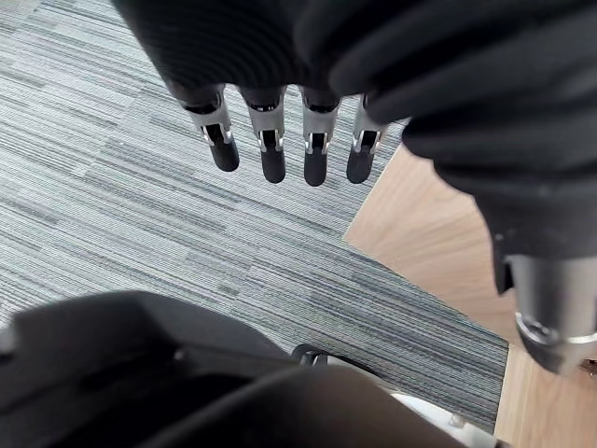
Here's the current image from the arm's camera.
Input: What is the depth value of pixel x=380, y=393 (mm)? Answer in a sentence.
Output: The camera is 69 millimeters from pixel x=380, y=393.
Input: Is pixel x=217, y=214 nearer to the camera than pixel x=243, y=75, or the other way round? Answer in a sentence.
Output: Pretty sure it's pixel x=243, y=75.
Input: which is nearer, pixel x=82, y=241 or pixel x=534, y=373
Answer in a sentence.
Output: Pixel x=534, y=373 is closer to the camera.
Input: Please tell me the depth of pixel x=326, y=63 as seen from the camera. Answer in mm. Answer in a sentence.
Output: It's 62 millimeters away.
Input: Does pixel x=410, y=171 lie beyond 200 millimeters of the camera?
Output: Yes
Input: Please give distance of pixel x=82, y=241 from pixel x=326, y=63. Answer in mm. Answer in a sentence.
Output: It comes to 787 millimeters.
